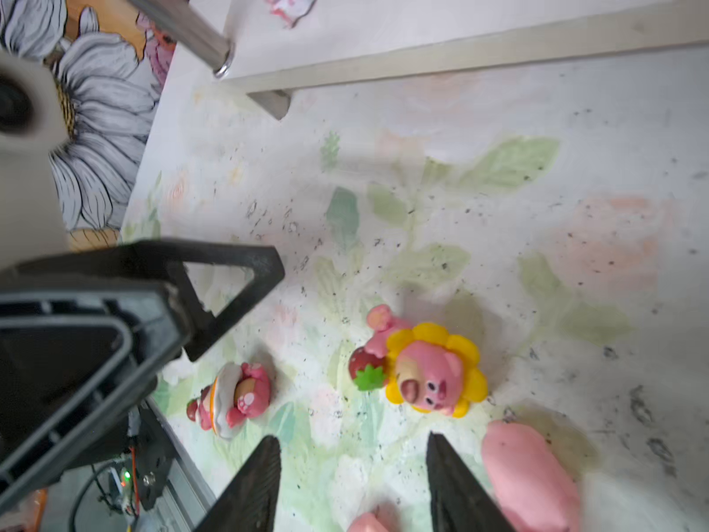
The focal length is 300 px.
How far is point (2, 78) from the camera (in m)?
0.106
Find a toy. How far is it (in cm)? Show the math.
Pixel: (435, 379)
Endpoints: (365, 344), (487, 391)
Apparent span = √((487 − 365)² + (391 − 344)²) = 131 px
Real span ≈ 6.3 cm
Distance = focal length × real span / apparent span = 300 × 6.3 / 131 = 14.4 cm
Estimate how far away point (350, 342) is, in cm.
21.4
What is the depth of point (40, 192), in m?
0.128
